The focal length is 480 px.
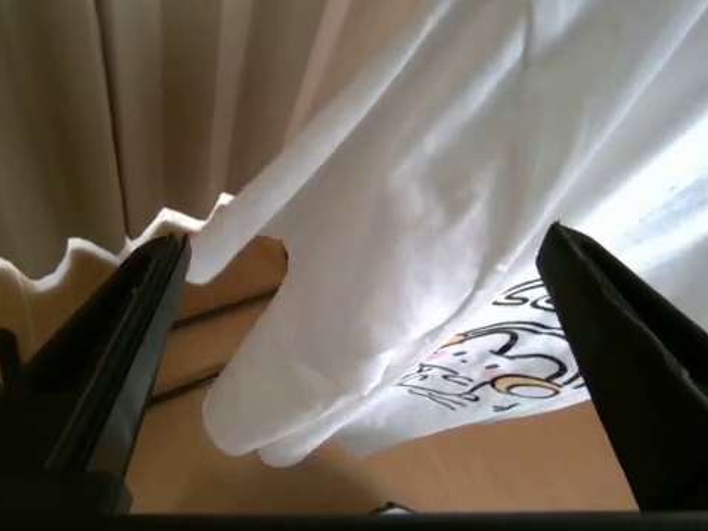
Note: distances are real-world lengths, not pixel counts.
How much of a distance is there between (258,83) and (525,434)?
3.892ft

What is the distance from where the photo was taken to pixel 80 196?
3.296ft

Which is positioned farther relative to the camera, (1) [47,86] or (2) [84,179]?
(2) [84,179]

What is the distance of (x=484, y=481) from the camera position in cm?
128.9

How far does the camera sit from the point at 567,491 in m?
1.353

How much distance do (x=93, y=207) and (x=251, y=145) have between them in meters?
0.385

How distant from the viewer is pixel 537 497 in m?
1.316

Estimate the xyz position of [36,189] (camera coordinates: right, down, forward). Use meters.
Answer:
(-0.638, -0.153, 0.915)

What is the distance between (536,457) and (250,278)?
3.147 ft

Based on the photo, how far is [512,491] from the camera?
4.261ft

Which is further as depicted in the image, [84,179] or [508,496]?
[508,496]

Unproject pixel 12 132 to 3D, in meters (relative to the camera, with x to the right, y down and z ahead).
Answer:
(-0.580, -0.227, 0.771)

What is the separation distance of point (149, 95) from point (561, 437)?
140.5cm

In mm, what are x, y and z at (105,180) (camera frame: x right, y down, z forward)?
(-527, -180, 977)

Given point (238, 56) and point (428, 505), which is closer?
point (238, 56)

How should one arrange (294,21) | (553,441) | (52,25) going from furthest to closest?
(553,441) → (294,21) → (52,25)

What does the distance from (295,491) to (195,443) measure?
26.4 centimetres

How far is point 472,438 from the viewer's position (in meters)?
1.332

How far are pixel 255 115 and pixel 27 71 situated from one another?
0.431 metres

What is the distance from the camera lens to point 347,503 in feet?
3.735

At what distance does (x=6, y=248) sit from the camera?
3.370ft

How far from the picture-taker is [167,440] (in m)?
1.087

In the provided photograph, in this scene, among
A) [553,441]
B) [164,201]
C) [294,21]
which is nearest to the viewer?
[294,21]
